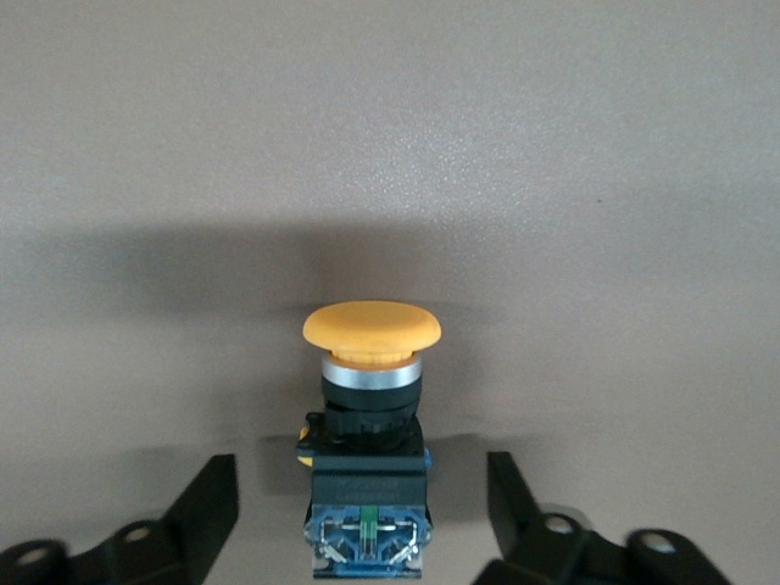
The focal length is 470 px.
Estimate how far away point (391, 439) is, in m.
0.130
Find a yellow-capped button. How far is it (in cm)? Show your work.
Position in the image: (369, 334)
Edge pixels: (304, 333), (440, 333)
Size in pixels = 440 - 304 = 136 px
Real size ≈ 3.8 cm
Depth = focal length * real size / size in pixels = 470 * 3.8 / 136 = 13.1 cm
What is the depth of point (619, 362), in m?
0.158
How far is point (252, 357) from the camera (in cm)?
15.2
